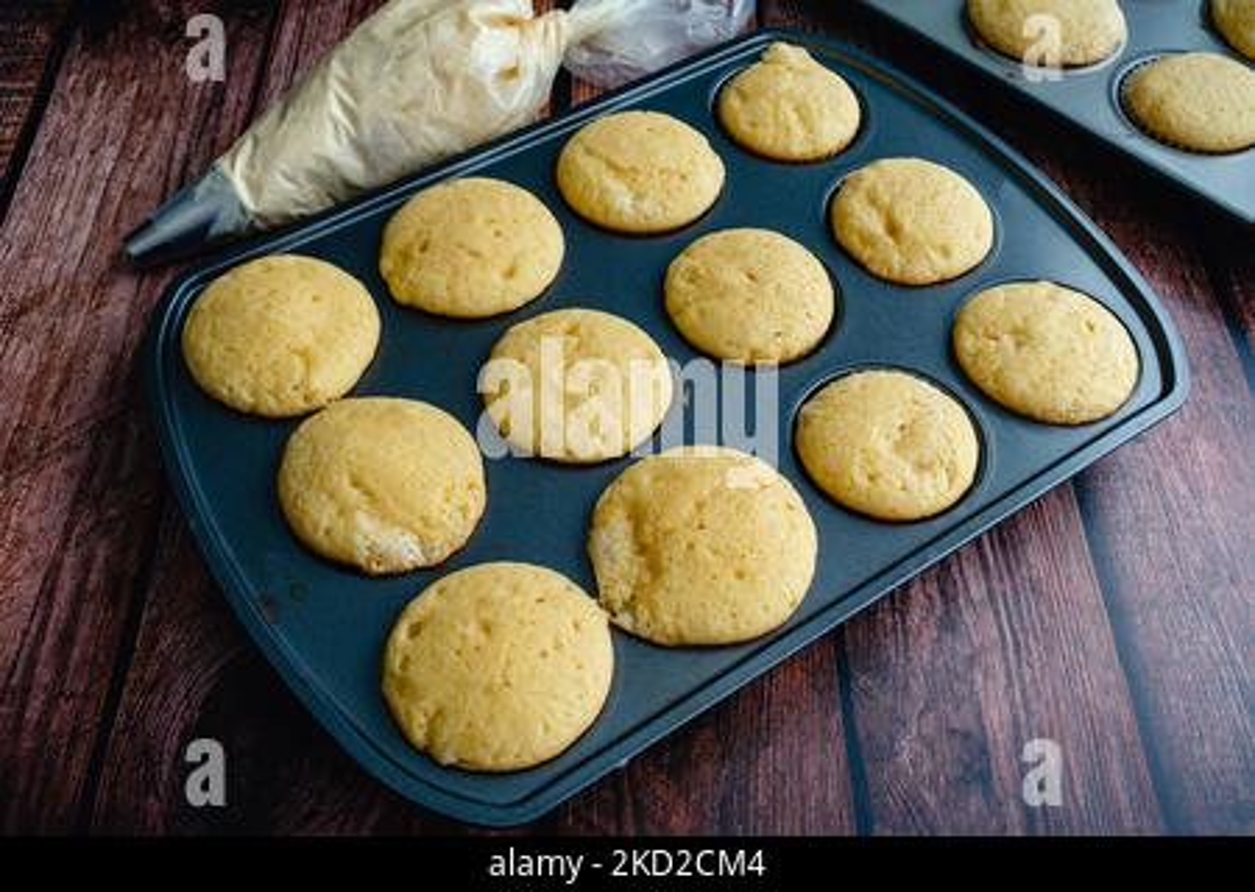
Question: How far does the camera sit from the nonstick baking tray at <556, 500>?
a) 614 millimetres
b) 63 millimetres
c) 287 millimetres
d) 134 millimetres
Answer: a

